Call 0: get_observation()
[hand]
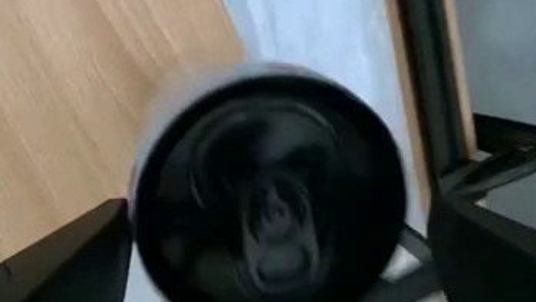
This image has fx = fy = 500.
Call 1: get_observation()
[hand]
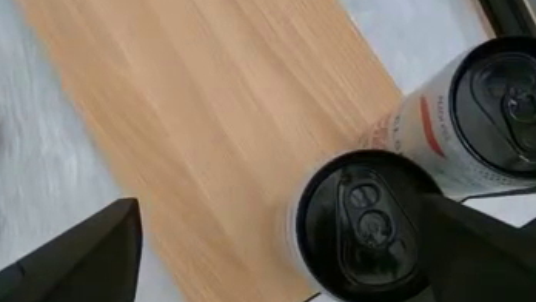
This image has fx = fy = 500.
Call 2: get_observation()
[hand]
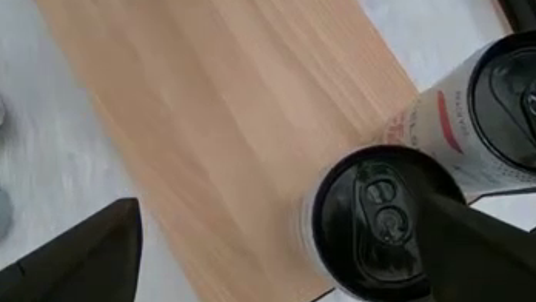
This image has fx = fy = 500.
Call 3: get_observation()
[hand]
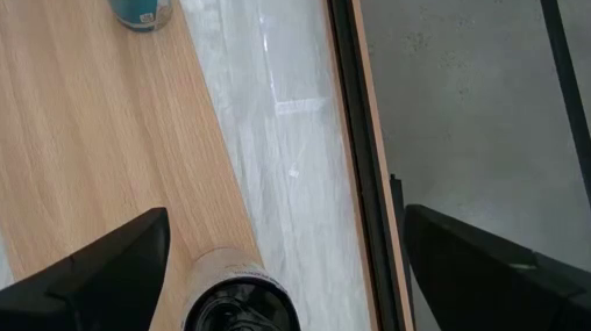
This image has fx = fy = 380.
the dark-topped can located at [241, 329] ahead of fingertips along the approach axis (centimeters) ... 3.2
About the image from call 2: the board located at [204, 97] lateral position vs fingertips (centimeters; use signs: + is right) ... -2.8
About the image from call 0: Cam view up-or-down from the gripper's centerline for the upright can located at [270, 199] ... up
